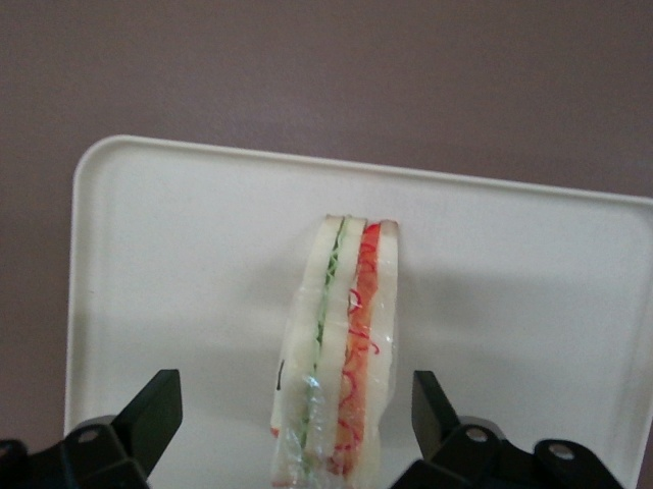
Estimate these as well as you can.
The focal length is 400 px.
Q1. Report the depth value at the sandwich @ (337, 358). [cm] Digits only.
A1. 16.7

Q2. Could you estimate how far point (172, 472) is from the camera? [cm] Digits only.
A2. 27.5

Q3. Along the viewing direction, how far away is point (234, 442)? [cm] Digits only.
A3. 27.0

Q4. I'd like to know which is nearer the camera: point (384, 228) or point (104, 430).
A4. point (104, 430)

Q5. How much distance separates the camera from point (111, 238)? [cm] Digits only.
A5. 25.7

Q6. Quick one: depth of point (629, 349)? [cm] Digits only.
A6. 24.7

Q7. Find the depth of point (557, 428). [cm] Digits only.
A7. 25.5

